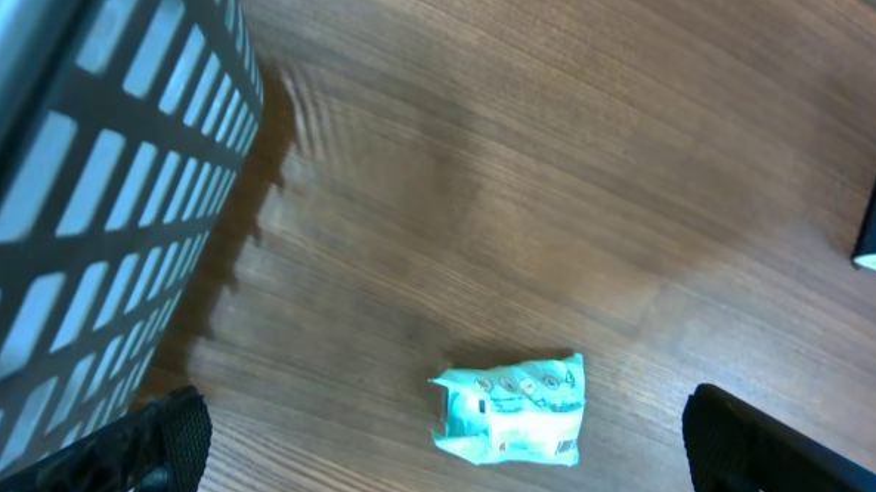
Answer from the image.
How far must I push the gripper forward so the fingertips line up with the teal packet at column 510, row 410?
16.4 centimetres.

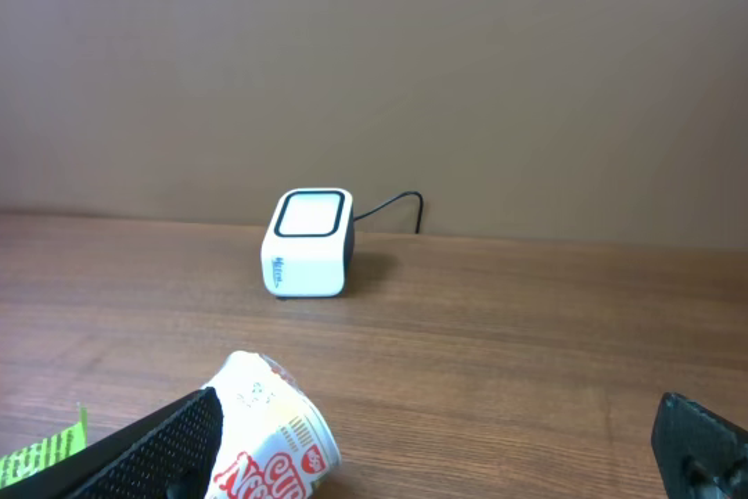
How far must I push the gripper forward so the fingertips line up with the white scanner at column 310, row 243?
36.5 centimetres.

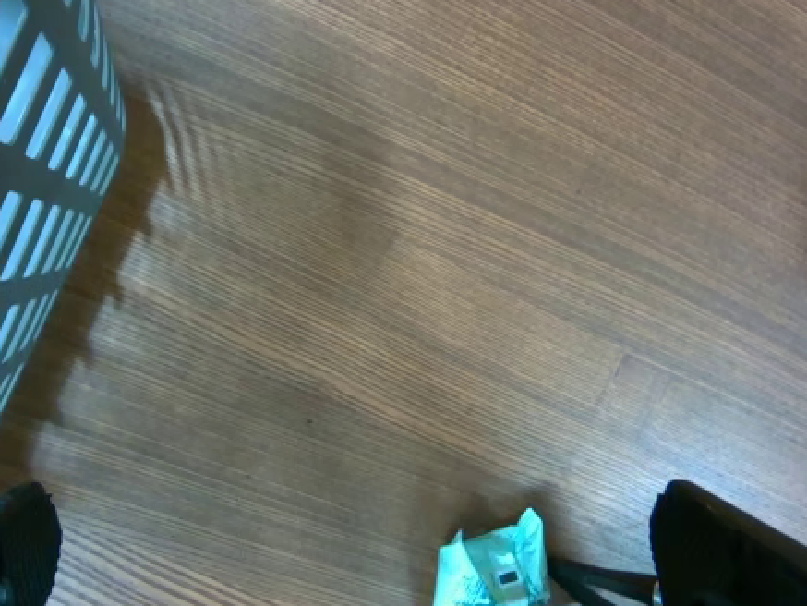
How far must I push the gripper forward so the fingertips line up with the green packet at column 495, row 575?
15.6 centimetres.

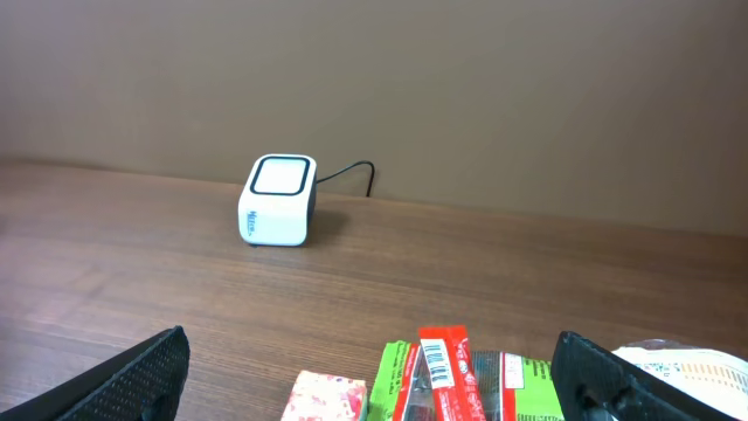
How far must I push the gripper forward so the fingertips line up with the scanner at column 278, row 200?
37.0 centimetres.

